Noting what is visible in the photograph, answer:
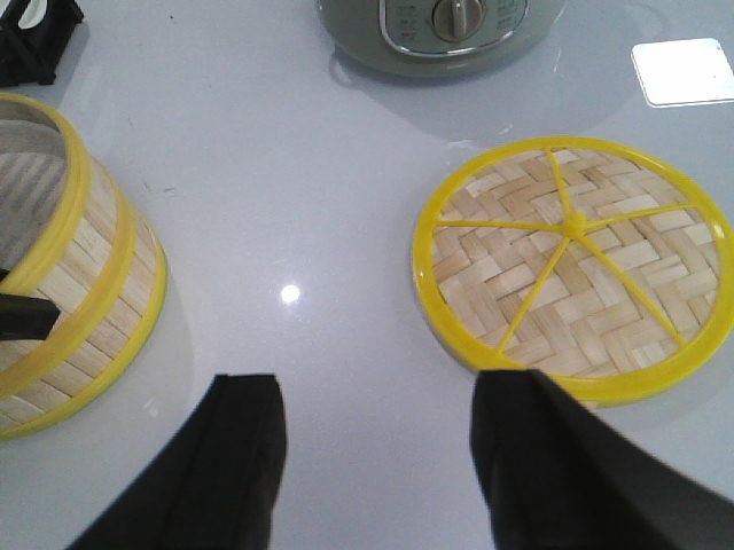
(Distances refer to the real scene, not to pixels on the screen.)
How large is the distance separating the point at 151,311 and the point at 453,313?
0.737 ft

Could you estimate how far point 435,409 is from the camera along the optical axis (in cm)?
37.5

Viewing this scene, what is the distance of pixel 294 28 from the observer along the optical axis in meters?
0.614

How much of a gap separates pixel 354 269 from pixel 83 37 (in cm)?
46.3

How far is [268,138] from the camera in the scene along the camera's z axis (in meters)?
0.530

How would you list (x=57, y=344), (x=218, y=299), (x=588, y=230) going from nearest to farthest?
(x=57, y=344), (x=588, y=230), (x=218, y=299)

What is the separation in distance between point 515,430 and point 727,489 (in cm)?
32.3

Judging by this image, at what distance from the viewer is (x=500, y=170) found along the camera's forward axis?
1.453ft

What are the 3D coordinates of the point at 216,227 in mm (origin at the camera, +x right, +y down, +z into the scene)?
(-125, -29, 481)

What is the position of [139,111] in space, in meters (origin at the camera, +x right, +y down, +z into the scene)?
(-0.225, -0.151, 0.572)

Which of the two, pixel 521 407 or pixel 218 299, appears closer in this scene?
pixel 521 407

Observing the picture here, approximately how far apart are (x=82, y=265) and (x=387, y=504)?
240 mm

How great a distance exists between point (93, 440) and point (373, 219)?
26.1 cm

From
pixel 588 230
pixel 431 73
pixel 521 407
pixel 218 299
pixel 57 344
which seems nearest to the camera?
pixel 521 407

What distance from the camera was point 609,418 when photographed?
0.359m

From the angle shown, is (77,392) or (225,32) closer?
(77,392)

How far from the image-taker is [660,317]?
361 millimetres

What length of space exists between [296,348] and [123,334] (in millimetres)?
123

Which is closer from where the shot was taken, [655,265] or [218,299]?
[655,265]

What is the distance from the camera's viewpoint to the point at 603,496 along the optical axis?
0.070m

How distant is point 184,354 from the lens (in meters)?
0.420

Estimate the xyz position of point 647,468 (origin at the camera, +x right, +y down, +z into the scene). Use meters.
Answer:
(0.036, 0.026, 0.072)

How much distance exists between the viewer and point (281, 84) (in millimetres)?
569
